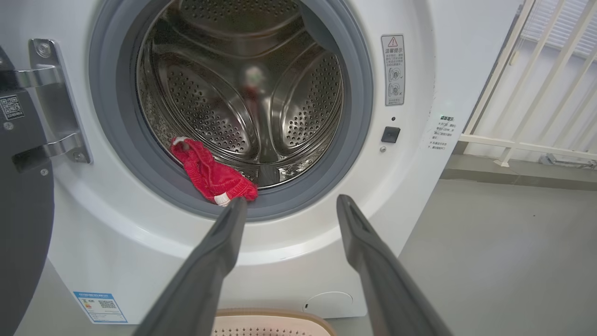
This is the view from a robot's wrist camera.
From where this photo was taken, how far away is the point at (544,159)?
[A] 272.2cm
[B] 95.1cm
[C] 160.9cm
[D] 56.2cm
C
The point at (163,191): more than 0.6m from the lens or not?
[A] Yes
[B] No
B
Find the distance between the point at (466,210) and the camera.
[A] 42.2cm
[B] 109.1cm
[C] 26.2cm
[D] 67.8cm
B
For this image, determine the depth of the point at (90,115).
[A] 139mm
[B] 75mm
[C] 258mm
C
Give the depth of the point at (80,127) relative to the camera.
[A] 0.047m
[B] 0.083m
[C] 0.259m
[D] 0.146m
C
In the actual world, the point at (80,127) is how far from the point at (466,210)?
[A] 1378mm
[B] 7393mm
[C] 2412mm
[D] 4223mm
A
